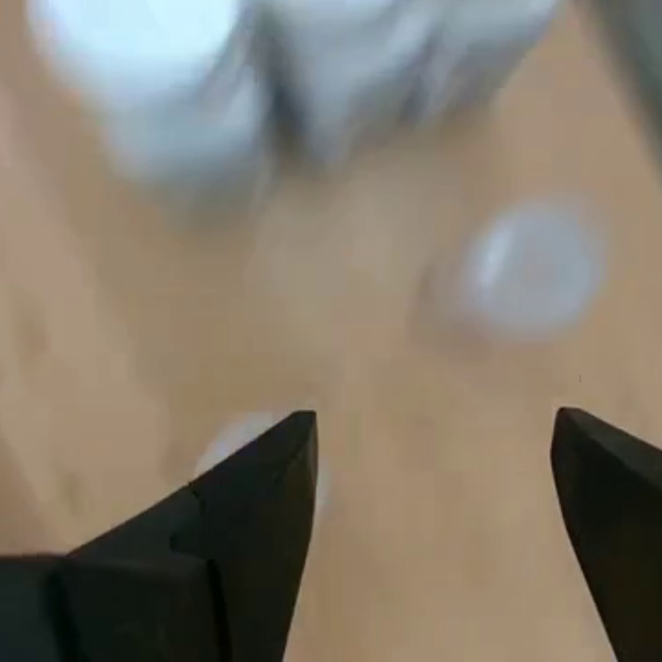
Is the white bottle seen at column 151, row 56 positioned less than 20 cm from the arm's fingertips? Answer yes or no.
Yes.
